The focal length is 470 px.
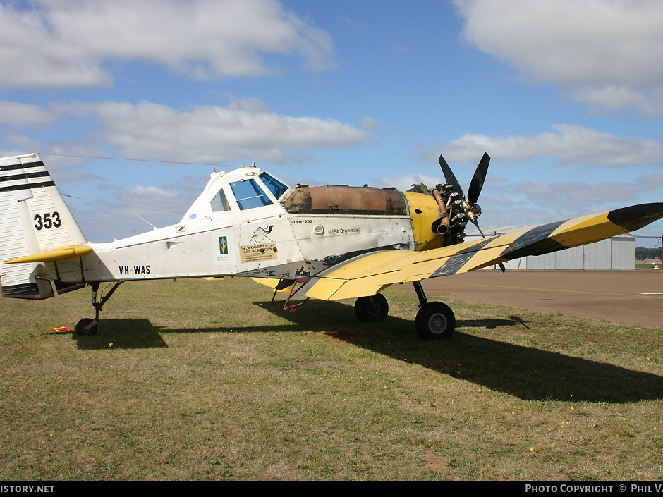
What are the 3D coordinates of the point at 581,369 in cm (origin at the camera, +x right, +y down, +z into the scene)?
(389, 189, 734)

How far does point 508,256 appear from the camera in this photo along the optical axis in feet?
21.1

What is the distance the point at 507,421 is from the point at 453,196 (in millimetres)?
7085

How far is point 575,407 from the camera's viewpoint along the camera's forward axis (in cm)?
563

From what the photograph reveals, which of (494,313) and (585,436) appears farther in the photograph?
(494,313)

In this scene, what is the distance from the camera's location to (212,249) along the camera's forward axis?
1043cm

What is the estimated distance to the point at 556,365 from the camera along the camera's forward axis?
7621mm

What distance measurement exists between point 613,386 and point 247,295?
14.8m

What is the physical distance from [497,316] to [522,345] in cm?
408

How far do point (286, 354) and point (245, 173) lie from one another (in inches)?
183

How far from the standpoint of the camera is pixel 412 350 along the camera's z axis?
895cm

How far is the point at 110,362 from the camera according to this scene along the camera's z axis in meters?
7.77

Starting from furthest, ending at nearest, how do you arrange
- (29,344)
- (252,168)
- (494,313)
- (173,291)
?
(173,291), (494,313), (252,168), (29,344)

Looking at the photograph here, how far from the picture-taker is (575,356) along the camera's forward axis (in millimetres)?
8313

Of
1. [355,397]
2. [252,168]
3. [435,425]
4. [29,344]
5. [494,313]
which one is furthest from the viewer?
[494,313]

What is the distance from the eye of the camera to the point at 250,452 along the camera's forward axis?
4.40 metres

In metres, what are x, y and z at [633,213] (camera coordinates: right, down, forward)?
(3.55, -0.41, 5.54)

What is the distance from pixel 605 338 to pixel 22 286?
12.0 metres

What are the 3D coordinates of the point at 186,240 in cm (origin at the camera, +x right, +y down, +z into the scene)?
(-317, -17, 1033)

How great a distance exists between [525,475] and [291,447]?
2.09 m

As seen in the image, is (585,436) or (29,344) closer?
(585,436)

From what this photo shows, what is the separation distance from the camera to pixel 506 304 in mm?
16625
